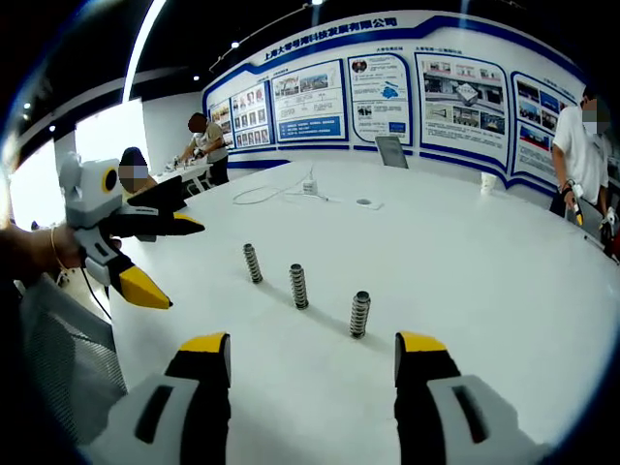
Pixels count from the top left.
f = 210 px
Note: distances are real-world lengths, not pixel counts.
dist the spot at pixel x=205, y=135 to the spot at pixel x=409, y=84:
234.5 centimeters.
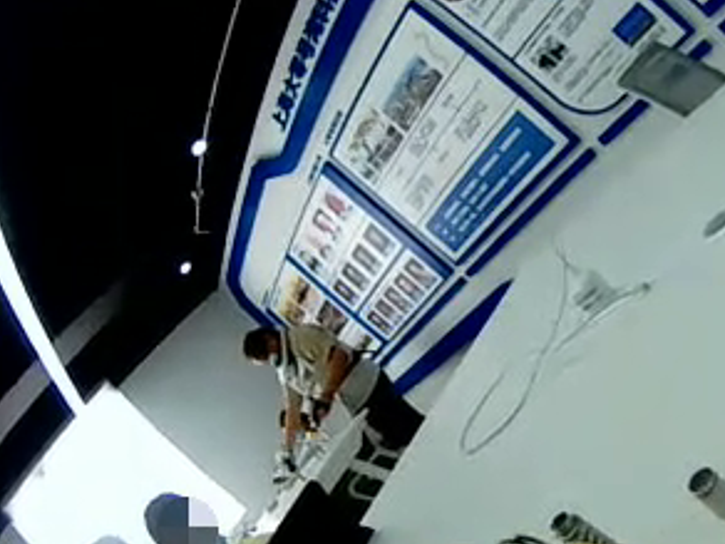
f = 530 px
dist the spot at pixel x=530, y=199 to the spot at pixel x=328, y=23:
146.5 centimeters.
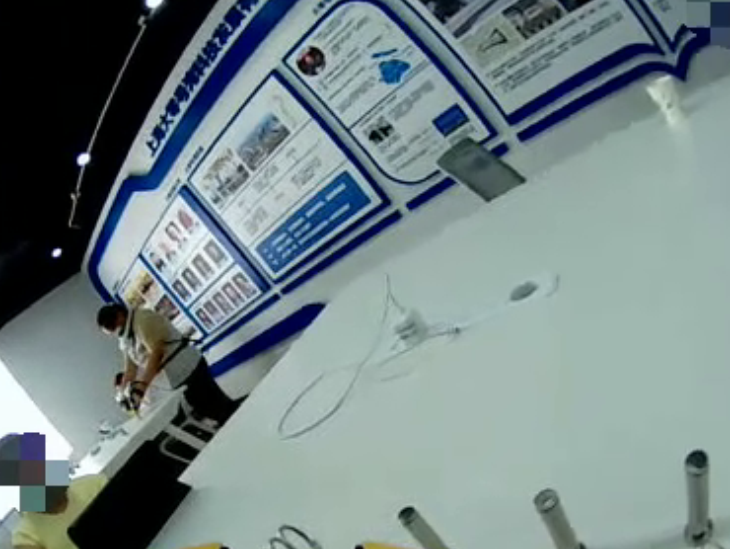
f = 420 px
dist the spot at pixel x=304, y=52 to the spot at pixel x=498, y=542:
243.5 centimeters.
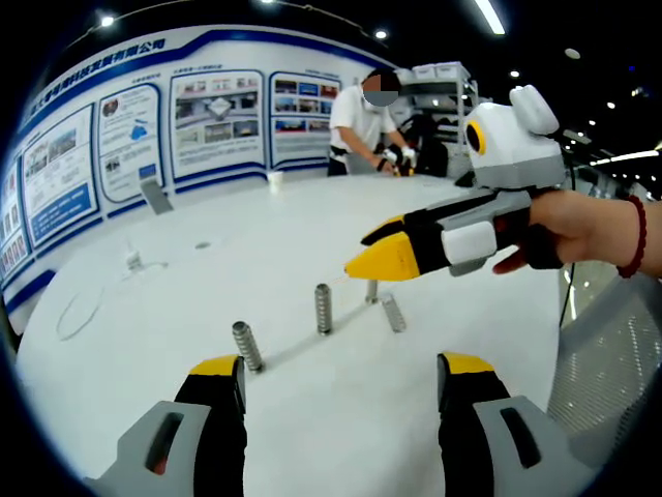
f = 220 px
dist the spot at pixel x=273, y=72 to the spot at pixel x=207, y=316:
247.8 centimeters.
